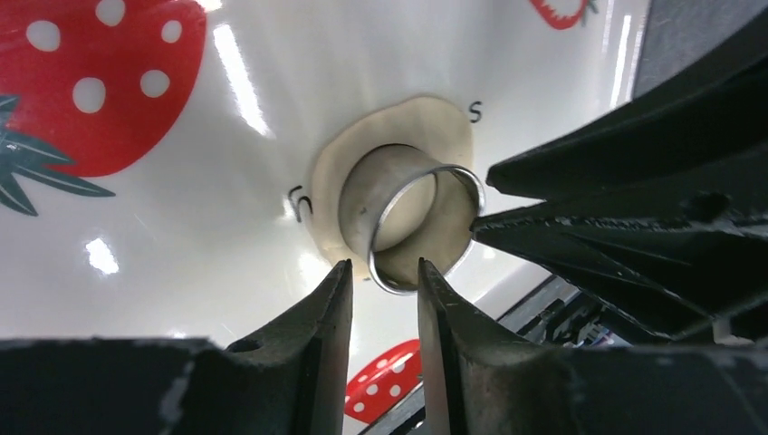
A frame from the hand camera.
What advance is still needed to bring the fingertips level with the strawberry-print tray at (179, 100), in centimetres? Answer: 2.4 centimetres
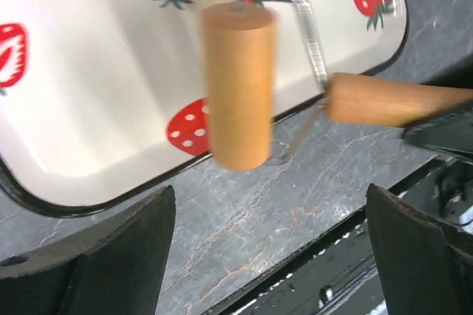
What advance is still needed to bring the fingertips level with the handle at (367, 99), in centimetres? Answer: 6.1 centimetres
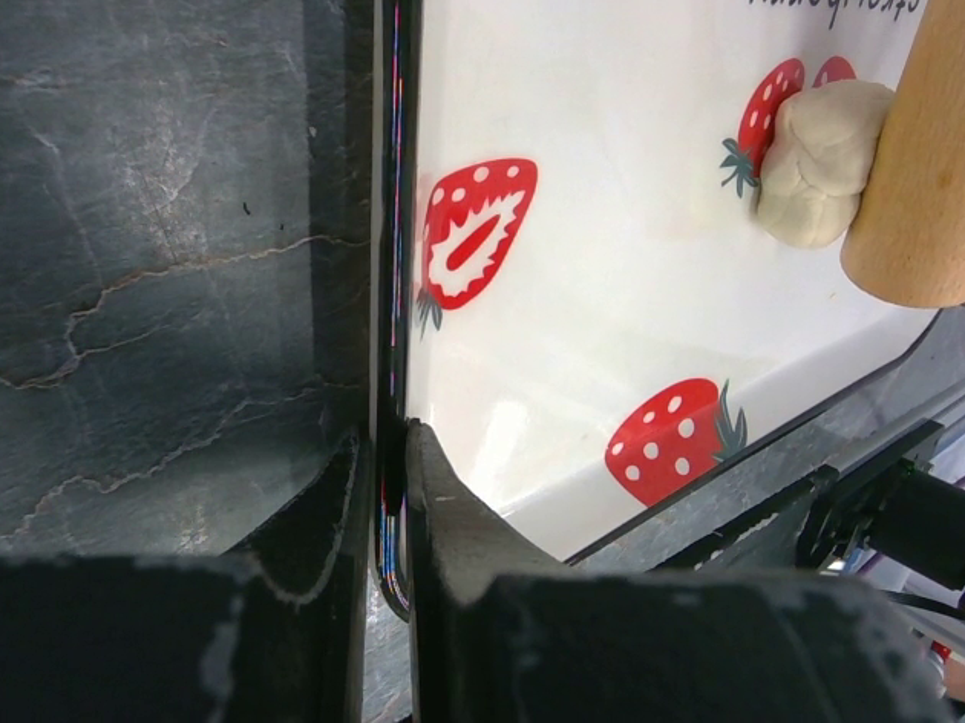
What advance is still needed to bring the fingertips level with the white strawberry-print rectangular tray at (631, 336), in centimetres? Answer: 5.2 centimetres
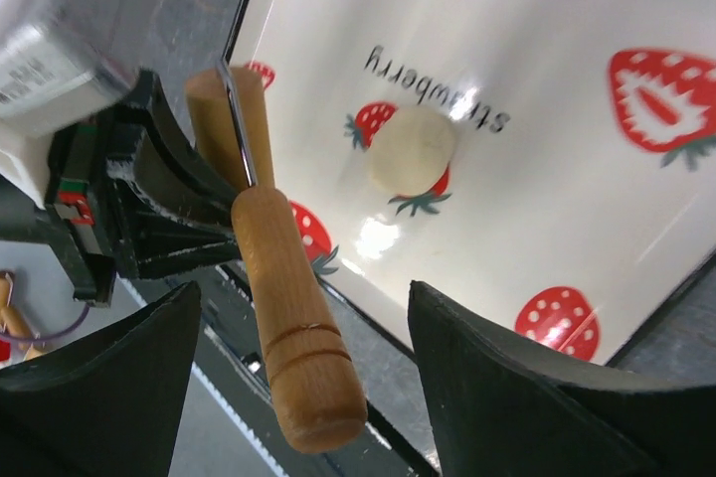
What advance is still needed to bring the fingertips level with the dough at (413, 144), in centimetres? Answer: 15.6 centimetres
